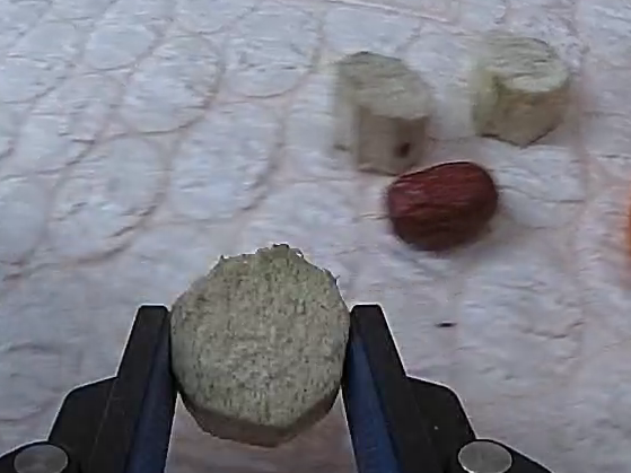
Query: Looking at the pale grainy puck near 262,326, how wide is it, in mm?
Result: around 28 mm
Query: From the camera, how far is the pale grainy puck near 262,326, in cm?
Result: around 11.0 cm
